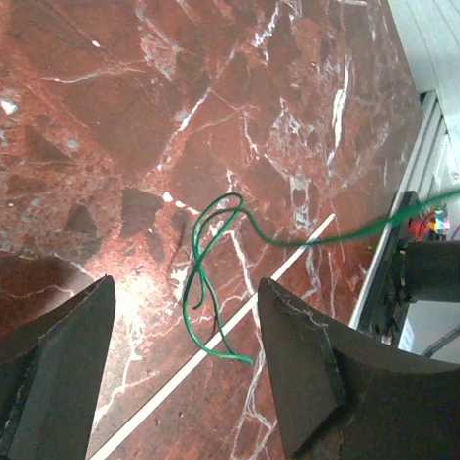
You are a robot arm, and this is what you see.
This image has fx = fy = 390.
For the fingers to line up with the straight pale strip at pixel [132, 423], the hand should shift 2 cm to the left.
